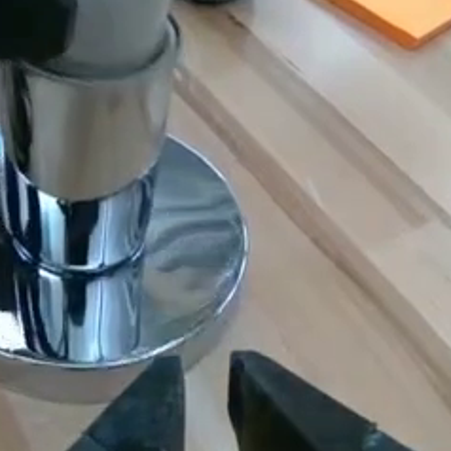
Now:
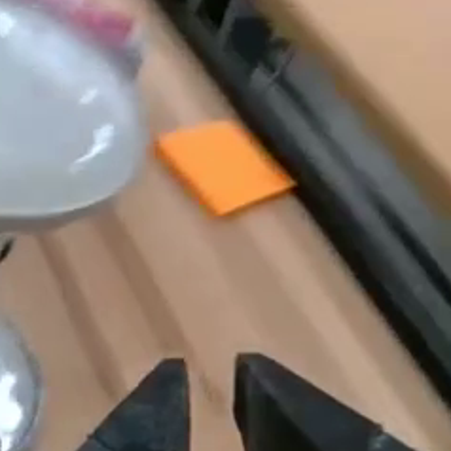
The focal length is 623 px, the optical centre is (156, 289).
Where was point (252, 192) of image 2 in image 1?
[442, 13]
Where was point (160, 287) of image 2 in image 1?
[371, 138]
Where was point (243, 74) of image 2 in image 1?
out of view
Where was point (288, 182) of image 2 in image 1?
out of view
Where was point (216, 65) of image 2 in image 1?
out of view
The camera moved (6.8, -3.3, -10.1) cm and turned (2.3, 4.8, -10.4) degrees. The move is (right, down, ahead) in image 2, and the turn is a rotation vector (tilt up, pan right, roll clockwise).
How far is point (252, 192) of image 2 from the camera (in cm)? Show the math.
Same point in image 1: (442, 13)
Lens distortion: small
Without the rotation = (442, 13) rotated by (-2.3, -4.8, 10.4) degrees = (418, 100)
Parallax in x = 418 - 252 = 166 px
Pixels from centre = 418 - 156 = 262 px
Depth = (focal length * move right - pixels from centre * move ahead) / parallax = (623 * 6.8 - 262 * (-10.1)) / 166 = (4236.4 - (-2646.2)) / 166 = 6882.6 / 166 = 41.5 cm
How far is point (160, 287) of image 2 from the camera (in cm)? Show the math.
Same point in image 1: (371, 138)
Lens distortion: small
Without the rotation = (371, 138) rotated by (-2.3, -4.8, 10.4) degrees = (333, 203)
Parallax in x = 333 - 160 = 173 px
Pixels from centre = 333 - 156 = 177 px
Depth = (focal length * move right - pixels from centre * move ahead) / parallax = (623 * 6.8 - 177 * (-10.1)) / 173 = (4236.4 - (-1787.7)) / 173 = 6024.1 / 173 = 34.8 cm
